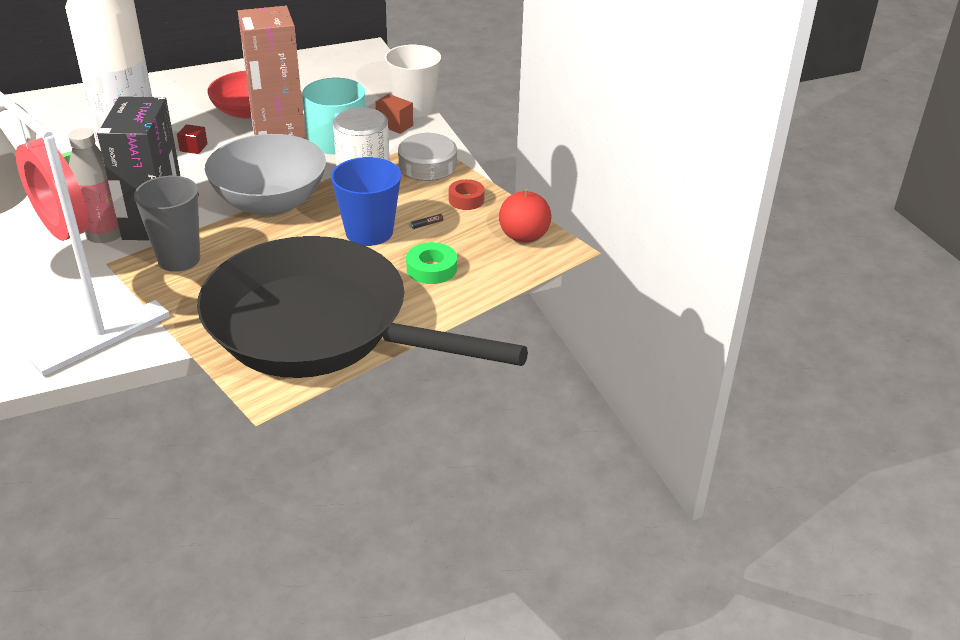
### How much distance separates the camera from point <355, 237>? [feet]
Approx. 4.6 feet

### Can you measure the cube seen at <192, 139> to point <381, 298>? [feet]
Approx. 1.5 feet

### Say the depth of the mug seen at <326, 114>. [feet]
Approx. 5.1 feet

